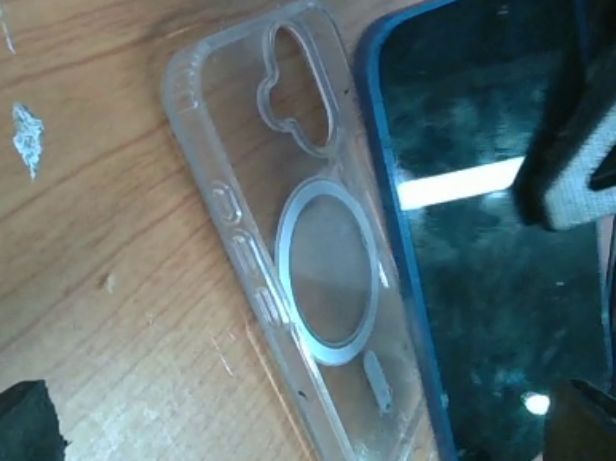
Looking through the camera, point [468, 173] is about 6.1 inches away.
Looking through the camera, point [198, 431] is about 5.5 inches away.
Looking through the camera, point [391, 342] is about 8.5 inches away.
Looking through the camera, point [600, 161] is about 6.9 inches away.
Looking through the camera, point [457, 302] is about 6.4 inches away.
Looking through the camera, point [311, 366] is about 6.8 inches away.
